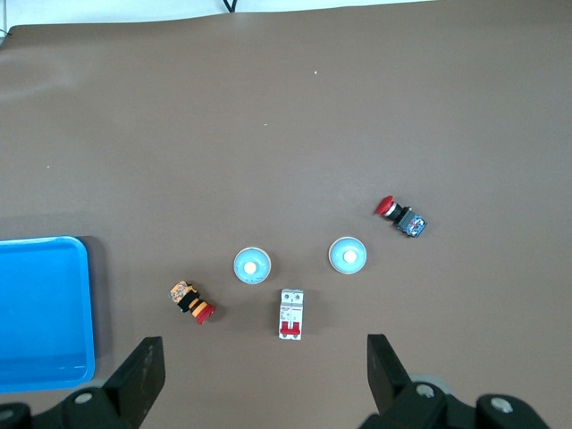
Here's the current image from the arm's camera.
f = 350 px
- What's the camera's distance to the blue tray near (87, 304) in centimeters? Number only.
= 58.5
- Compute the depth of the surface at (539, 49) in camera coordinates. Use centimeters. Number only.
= 58.8
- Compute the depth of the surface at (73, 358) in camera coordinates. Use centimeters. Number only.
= 61.6
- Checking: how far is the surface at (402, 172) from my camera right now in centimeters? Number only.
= 59.7
